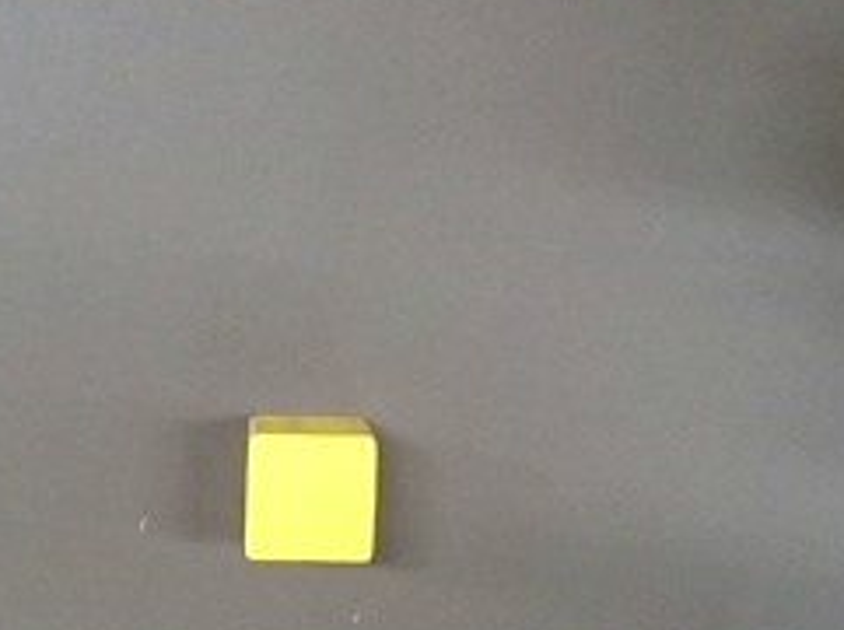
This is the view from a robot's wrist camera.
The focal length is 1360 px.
Question: Is the breadth of the yellow block near column 313, row 467 smaller than 8.1 cm? Reply YES or NO.
Answer: YES.

